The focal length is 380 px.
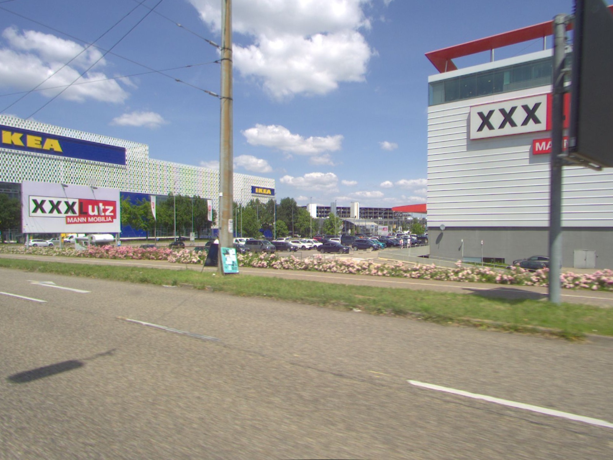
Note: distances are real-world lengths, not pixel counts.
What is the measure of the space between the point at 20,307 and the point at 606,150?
12129 millimetres

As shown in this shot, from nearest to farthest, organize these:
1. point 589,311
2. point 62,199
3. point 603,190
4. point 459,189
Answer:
point 589,311 < point 62,199 < point 603,190 < point 459,189

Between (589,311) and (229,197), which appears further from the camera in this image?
(229,197)

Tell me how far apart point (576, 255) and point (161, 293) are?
50.2 metres

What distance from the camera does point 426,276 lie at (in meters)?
12.9

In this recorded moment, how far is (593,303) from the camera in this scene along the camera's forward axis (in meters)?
7.82

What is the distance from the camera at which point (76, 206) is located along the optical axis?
35.8m

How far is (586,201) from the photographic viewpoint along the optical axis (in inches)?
1719

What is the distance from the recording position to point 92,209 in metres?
37.0

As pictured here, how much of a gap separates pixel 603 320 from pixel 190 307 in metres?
7.89

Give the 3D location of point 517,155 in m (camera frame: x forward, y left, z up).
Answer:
(48.11, -27.57, 9.30)

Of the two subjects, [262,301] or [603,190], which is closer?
[262,301]

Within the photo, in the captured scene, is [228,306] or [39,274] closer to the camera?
[228,306]

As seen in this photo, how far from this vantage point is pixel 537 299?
27.1 ft

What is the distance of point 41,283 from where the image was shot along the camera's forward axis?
12504 mm

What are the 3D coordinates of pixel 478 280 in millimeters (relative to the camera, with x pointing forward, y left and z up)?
(11930, -5581, -1567)

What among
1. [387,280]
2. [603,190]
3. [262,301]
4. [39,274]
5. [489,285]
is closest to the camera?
[262,301]

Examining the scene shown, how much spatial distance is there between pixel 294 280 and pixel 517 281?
677cm

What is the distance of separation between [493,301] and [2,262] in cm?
2345

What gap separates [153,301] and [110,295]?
1851 millimetres

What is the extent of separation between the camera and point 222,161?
511 inches

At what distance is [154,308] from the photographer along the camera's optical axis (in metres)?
8.23

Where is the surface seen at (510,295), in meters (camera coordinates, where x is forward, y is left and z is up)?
(8.98, -5.02, -1.56)
